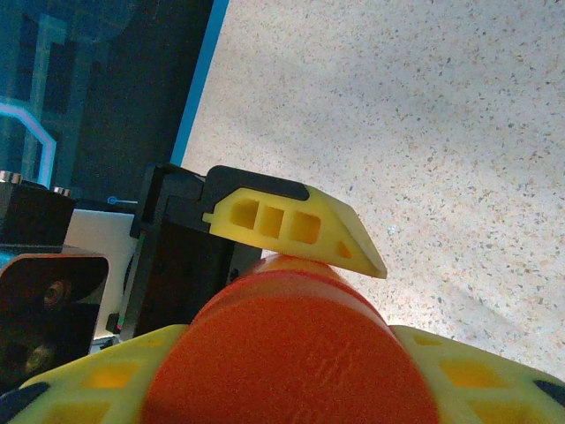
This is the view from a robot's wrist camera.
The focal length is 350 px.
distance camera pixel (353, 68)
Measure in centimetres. Somewhere near 36.7 cm.
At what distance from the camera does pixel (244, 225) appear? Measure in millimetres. 121 mm from the camera.
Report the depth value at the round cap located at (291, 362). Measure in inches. Roughly 2.2 in.
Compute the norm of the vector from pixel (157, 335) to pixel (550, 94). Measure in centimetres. Best guess: 28.6 cm.
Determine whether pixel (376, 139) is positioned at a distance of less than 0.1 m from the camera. No
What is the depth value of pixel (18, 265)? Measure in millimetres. Approximately 92 mm.
